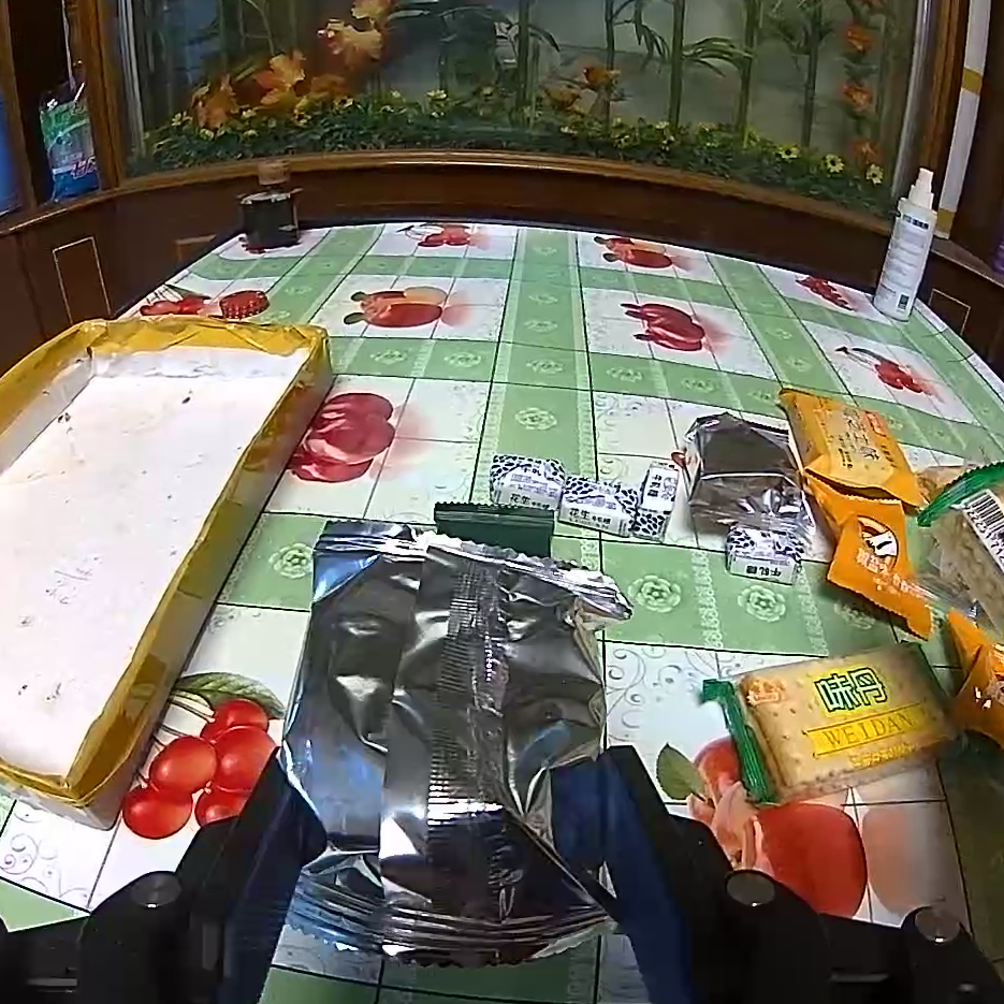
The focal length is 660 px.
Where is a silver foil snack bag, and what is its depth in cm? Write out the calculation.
Pixel: (451, 672)
Edge pixels: (285, 733), (590, 757)
Size in pixels = √((590 - 285)² + (757 - 733)²) = 306 px
True size ≈ 5.3 cm
Distance from the camera = focal length × true size / size in pixels = 660 × 5.3 / 306 = 11.4 cm
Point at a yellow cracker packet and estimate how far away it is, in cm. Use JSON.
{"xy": [988, 701], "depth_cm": 19.5}
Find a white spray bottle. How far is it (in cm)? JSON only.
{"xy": [916, 221], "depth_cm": 47.2}
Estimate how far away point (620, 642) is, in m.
0.250
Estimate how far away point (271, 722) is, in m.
0.224
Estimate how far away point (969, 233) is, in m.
1.074
